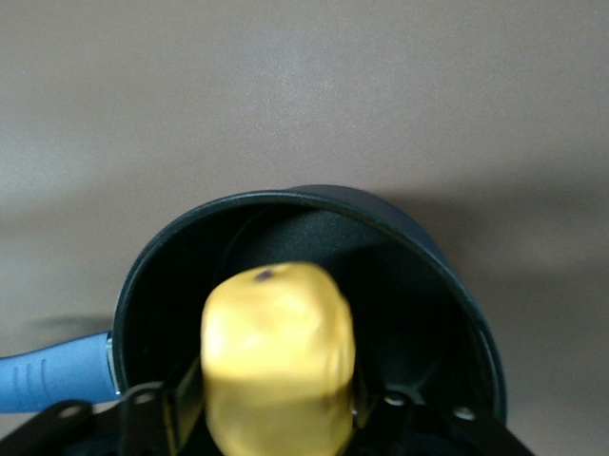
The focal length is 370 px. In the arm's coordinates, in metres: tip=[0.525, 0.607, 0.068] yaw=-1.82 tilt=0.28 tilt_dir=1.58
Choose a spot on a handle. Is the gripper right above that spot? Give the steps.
Handle: at (43, 377)
Where the gripper would land: (282, 363)
Offset right in the image ≈ -0.116 m
Offset up in the image ≈ -0.013 m
Image right, in the arm's axes = (cos(yaw), sin(yaw)) = (cos(-1.82), sin(-1.82)) = (-0.247, -0.969)
Image up, in the arm's axes = (-sin(yaw), cos(yaw)) = (0.969, -0.247)
Move = offset right × image right + offset up × image up = -0.116 × (-0.247, -0.969) + (-0.013) × (0.969, -0.247) = (0.016, 0.116) m
Target = tip + move = (0.525, 0.607) + (0.016, 0.116) = (0.541, 0.723) m
Distance to move = √(0.016² + 0.116²) = 0.117 m
Lined up (within 0.02 m)? 0.117 ≥ 0.02, so no
